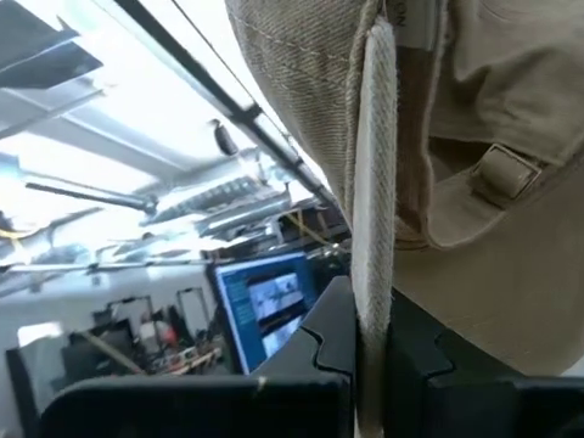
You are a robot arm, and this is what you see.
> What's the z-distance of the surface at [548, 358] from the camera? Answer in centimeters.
15.8 cm.
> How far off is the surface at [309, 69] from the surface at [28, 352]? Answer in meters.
5.505 m.
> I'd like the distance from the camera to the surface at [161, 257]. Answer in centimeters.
505.4 cm.
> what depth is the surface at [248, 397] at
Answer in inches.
1.4 in.
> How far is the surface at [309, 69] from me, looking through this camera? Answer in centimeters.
9.6 cm.
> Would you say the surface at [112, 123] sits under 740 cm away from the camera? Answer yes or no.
Yes.
